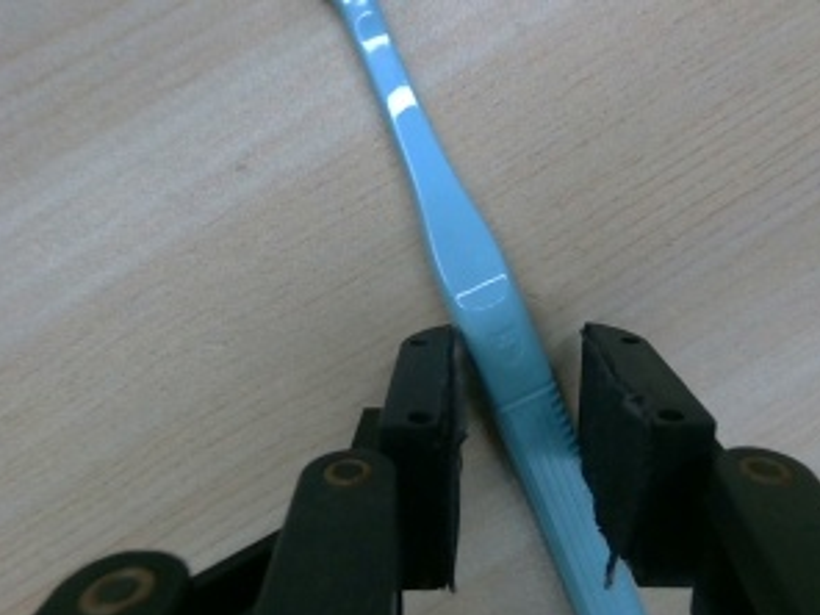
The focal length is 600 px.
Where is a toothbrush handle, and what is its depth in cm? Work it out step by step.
Location: (439, 178)
Edges: (466, 345), (530, 319)
Size in the image = √((530 − 466)² + (345 − 319)²) = 69 px
Actual size ≈ 1.2 cm
Depth = focal length × actual size ÷ size in the image = 600 × 1.2 ÷ 69 = 10.4 cm
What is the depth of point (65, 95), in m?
0.10
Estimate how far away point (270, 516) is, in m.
0.11
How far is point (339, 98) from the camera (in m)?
0.10
